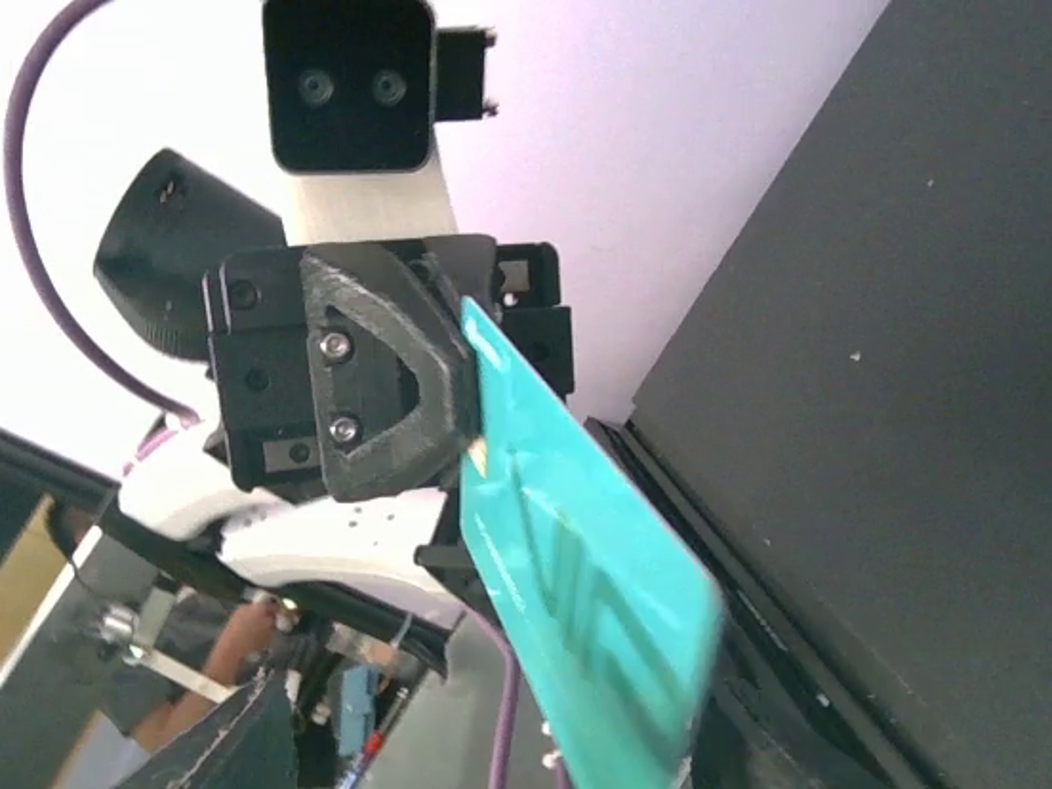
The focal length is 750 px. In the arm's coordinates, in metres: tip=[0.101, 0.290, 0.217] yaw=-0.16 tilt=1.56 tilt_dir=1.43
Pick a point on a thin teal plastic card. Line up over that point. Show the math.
Thin teal plastic card: pixel (608, 610)
Spot straight below the gripper: (599, 765)
Offset right in the picture ≈ 0.020 m
Offset up in the picture ≈ 0.004 m
Picture right, in the arm's axes = (cos(yaw), sin(yaw)) = (cos(-0.16), sin(-0.16)) = (0.987, -0.159)
Picture up, in the arm's axes = (-sin(yaw), cos(yaw)) = (0.159, 0.987)
Move = offset right × picture right + offset up × picture up = 0.020 × (0.987, -0.159) + 0.004 × (0.159, 0.987) = (0.020, 0.001) m
Target = tip + move = (0.101, 0.290) + (0.020, 0.001) = (0.121, 0.291) m
Distance to move = √(0.020² + 0.001²) = 0.02002 m
Lined up before moving (within 0.02 m)? 0.02002 ≥ 0.02, so no
